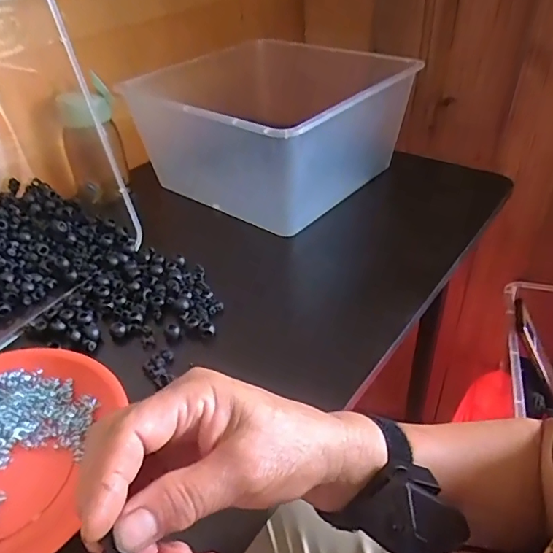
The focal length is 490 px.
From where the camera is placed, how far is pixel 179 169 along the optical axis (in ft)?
2.092

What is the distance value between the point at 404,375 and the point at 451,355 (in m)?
0.106

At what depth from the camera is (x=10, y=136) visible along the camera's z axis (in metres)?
0.568

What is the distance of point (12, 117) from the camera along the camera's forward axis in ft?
1.967

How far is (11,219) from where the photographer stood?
0.565 meters

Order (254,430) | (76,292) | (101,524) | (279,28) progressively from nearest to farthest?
(101,524), (254,430), (76,292), (279,28)

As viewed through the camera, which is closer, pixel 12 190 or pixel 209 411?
pixel 209 411

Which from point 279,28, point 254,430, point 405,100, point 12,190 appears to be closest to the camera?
point 254,430

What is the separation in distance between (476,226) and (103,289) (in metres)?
0.538

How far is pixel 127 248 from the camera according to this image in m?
0.554

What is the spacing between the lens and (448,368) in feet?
3.419

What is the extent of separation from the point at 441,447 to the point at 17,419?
315 millimetres

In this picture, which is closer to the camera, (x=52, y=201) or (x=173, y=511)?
(x=173, y=511)

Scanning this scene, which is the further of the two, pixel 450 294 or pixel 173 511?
pixel 450 294

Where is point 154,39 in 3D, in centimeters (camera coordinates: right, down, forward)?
(-18.0, -35.0, 72.9)

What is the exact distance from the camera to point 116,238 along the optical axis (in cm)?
56.2

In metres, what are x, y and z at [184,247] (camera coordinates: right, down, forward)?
(-0.137, -0.043, 0.733)

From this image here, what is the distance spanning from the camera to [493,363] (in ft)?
3.333

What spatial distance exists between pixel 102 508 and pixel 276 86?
692 mm

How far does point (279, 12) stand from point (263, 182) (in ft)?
1.672

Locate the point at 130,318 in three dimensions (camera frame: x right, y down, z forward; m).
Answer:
(-0.140, 0.040, 0.476)

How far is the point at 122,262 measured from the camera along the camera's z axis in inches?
21.33

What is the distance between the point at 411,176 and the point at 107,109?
0.428 m
